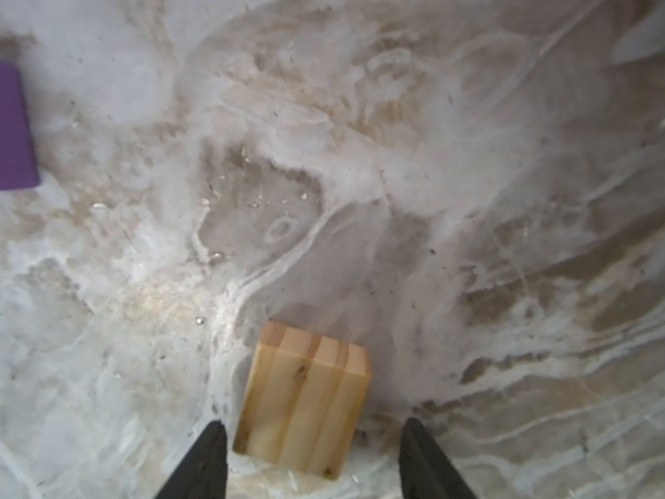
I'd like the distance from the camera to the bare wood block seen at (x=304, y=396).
~91 mm

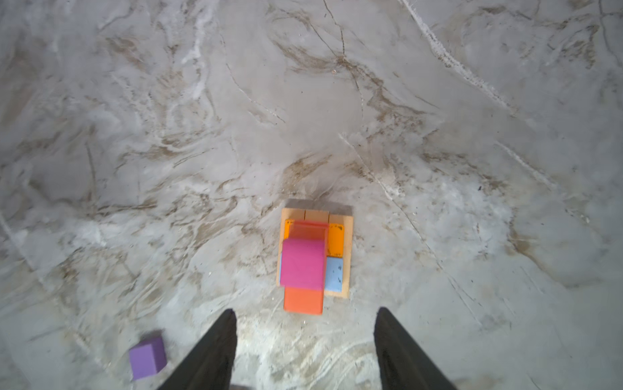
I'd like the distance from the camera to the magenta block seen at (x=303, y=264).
~154 mm

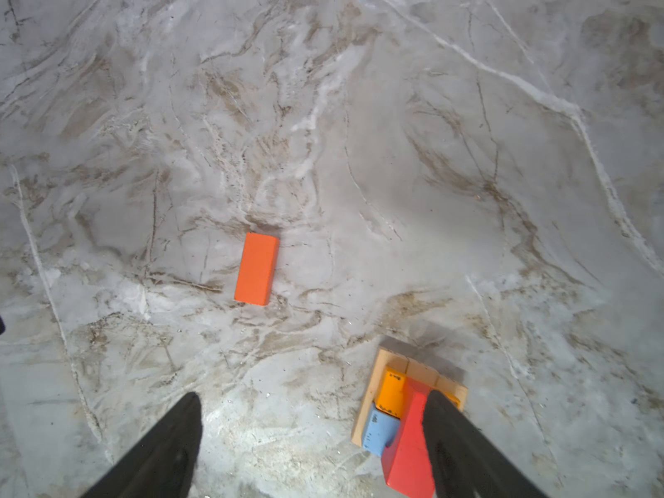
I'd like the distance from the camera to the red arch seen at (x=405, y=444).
~188 mm

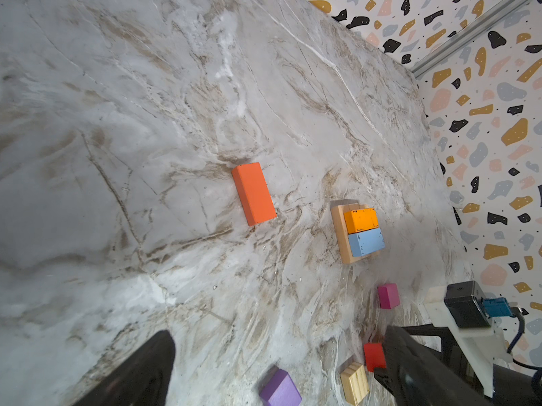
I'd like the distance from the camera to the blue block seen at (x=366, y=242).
~305 mm

